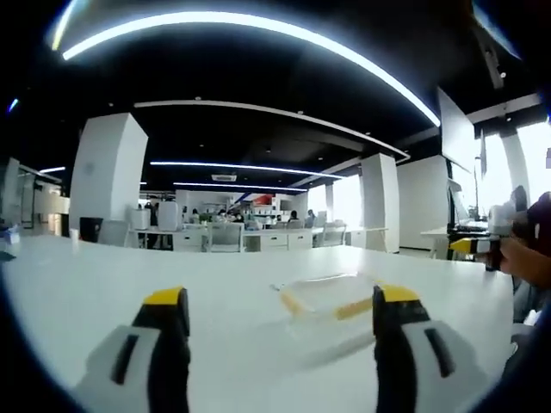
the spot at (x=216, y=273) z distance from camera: 2.0ft
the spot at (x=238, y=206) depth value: 20.5ft
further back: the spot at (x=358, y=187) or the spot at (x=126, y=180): the spot at (x=358, y=187)
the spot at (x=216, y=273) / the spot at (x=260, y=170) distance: 17.4ft
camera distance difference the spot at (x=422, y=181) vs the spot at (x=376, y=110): 4.3ft
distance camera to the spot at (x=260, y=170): 18.7ft
